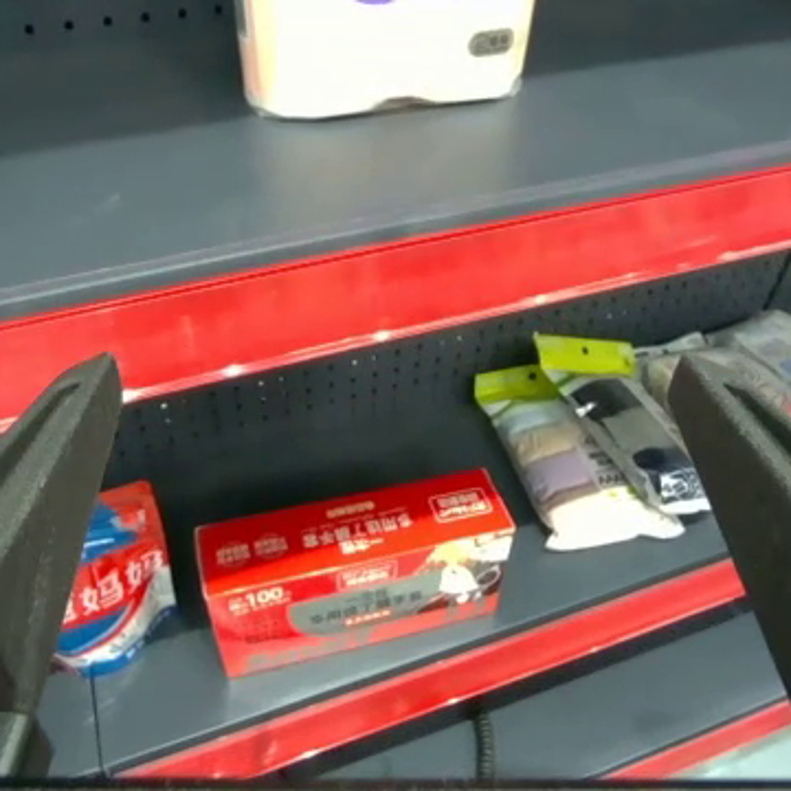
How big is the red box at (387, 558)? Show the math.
Actual span ≈ 23.1 cm
Endpoints: (206, 604), (513, 527)
Span in the image = sqrt((513 - 206)^2 + (604 - 527)^2) = 317 px
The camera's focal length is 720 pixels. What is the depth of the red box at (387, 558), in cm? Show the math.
Depth = focal length * actual span / span in the image = 720 * 23.1 / 317 = 52.5 cm
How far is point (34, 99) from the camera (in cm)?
40.7
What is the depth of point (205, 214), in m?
0.299
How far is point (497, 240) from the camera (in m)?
0.300
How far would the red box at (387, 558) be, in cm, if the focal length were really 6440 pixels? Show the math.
Depth = focal length * actual span / span in the image = 6440 * 23.1 / 317 = 469.3 cm
